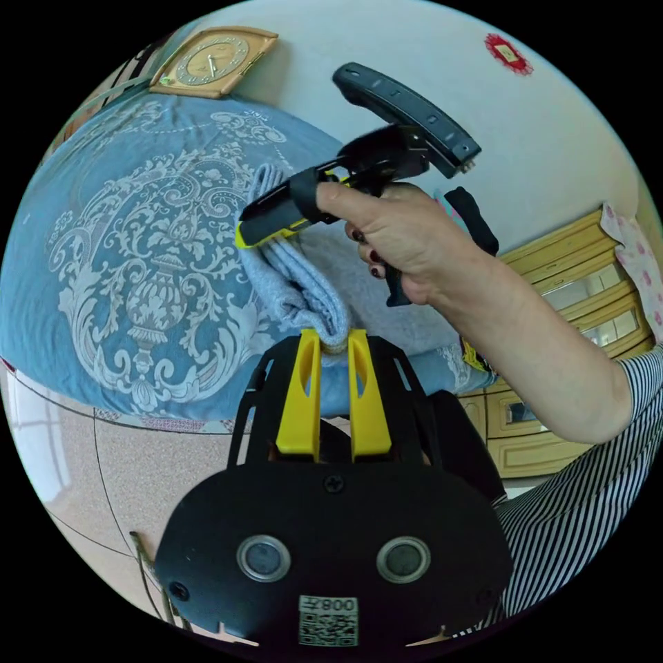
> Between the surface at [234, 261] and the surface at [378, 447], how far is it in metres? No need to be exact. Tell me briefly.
~0.28 m
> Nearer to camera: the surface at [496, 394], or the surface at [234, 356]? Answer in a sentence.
The surface at [234, 356] is closest.
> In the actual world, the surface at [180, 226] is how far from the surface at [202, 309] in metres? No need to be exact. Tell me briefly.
About 0.14 m, straight-line.
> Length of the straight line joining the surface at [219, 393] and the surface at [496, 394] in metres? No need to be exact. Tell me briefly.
Straight line: 1.98 m.
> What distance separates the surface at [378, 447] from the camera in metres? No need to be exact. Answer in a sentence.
That's 0.06 m.
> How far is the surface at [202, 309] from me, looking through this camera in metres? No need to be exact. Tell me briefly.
Approximately 0.20 m.
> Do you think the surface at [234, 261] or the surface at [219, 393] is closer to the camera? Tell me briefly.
Looks like the surface at [219, 393].
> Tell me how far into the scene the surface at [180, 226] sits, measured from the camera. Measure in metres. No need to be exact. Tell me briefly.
0.20 m, roughly.
